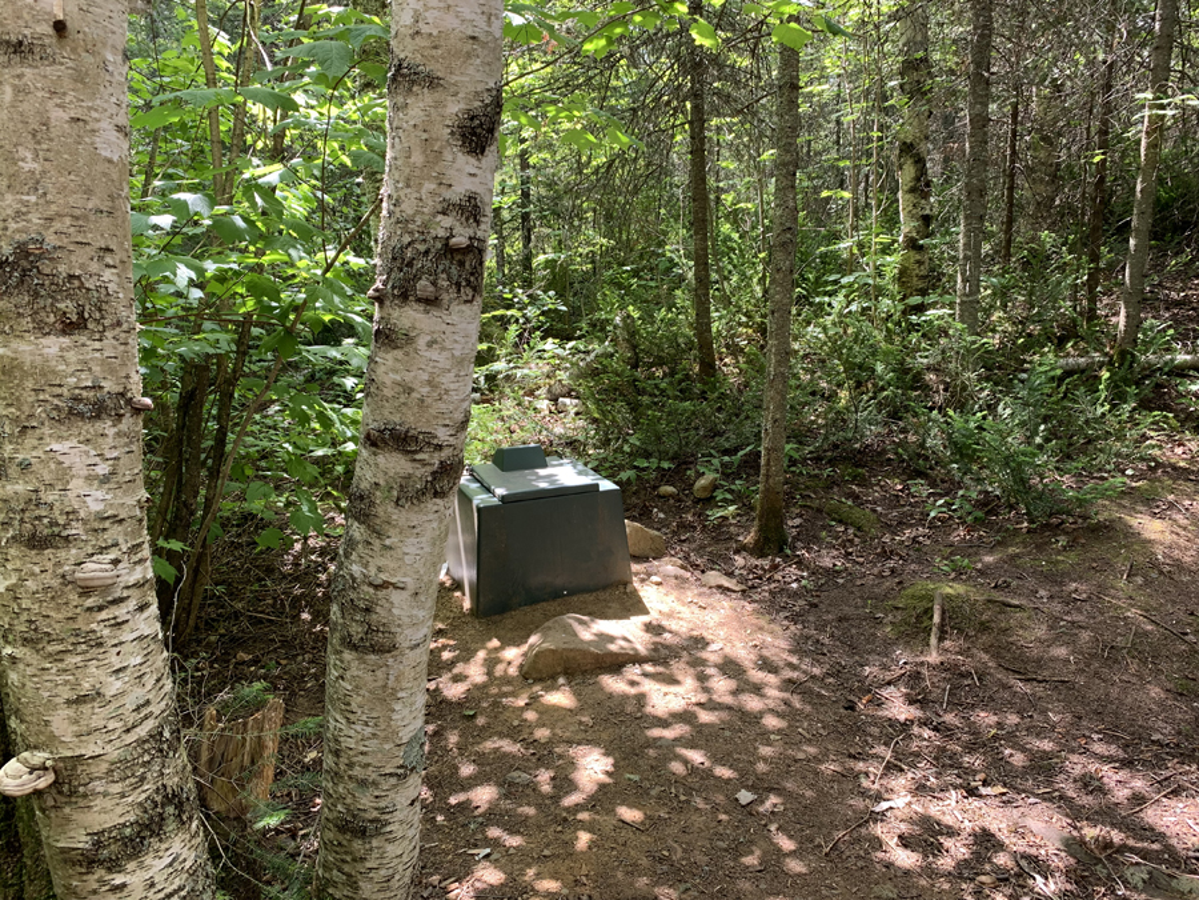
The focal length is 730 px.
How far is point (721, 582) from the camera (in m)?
5.154
